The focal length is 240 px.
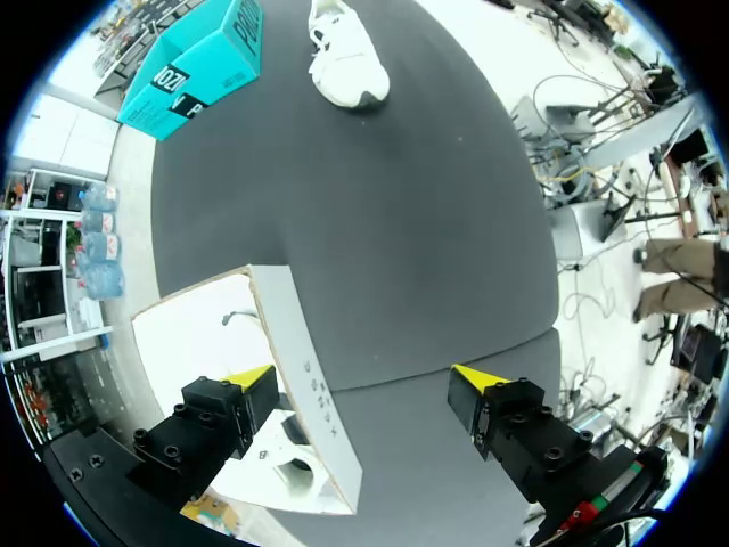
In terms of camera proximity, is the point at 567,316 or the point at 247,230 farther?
the point at 567,316

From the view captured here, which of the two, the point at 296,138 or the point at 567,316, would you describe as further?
the point at 567,316

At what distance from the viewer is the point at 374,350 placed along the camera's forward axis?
0.32m

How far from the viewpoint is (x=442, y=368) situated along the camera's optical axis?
1.012ft

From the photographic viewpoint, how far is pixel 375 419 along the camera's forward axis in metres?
0.32

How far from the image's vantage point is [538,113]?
627 mm

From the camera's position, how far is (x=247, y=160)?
0.32m

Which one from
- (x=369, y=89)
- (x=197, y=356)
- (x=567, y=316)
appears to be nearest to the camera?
(x=369, y=89)

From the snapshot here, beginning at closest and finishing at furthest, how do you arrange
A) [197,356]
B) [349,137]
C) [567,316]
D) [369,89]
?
[369,89] < [349,137] < [197,356] < [567,316]

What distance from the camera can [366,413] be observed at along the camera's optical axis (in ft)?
1.05

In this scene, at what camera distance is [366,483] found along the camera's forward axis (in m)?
0.33

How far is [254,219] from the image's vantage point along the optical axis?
32.1 cm

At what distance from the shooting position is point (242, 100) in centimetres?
31.5

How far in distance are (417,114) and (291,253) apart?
27.8cm

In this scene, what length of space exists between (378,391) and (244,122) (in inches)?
19.42

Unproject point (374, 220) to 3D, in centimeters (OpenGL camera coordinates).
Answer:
(1.2, 7.7, -30.6)

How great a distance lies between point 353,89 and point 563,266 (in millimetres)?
1212

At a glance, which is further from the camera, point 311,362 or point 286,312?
point 311,362

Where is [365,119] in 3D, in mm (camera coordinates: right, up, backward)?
(0, 238, -299)

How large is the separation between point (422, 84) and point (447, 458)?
24.74 inches

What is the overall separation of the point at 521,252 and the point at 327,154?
0.31 m

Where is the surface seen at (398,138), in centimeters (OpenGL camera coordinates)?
(4.7, 20.0, -29.6)

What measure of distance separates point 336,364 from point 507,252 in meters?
0.29
